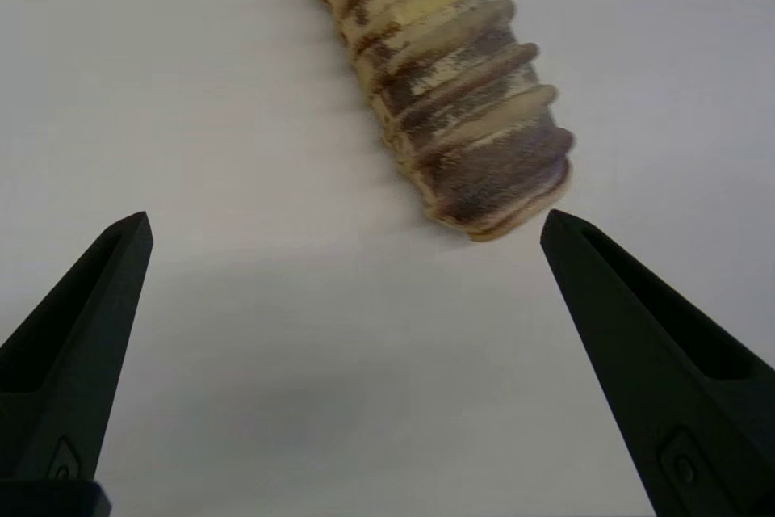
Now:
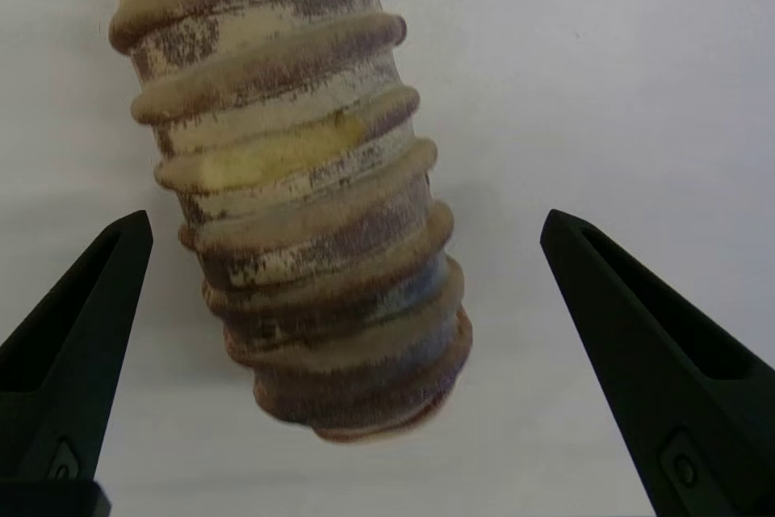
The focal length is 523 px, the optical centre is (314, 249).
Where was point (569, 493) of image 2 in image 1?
hidden
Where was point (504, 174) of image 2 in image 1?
[553, 66]
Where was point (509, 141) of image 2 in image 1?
[550, 45]
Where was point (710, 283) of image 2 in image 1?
[724, 127]
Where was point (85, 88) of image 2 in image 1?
[286, 43]
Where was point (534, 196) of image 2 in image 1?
[577, 79]
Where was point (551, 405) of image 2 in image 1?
[650, 244]
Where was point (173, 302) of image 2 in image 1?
[354, 184]
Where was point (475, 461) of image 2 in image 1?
hidden
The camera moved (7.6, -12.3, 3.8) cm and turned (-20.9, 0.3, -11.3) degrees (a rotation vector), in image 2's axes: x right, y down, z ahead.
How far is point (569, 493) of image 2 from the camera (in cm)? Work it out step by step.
In image 1: hidden, so can't triangulate
Estimated depth ~ 22.3 cm
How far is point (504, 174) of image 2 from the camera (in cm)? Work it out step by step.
In image 1: (553, 66)
Lens distortion: small
Without the rotation = (553, 66) rotated by (20.9, -0.3, 11.3) degrees = (658, -122)
Shift in y = -122 - 174 = -296 px
Pixels from centre = -122 - 249 = -371 px
Depth = (focal length * move down - pixels from centre * move ahead) / shift = (523 * (-12.3) - (-371) * 3.8) / (-296) = (-6432.9 - (-1409.8)) / (-296) = -5023.1 / (-296) = 17.0 cm
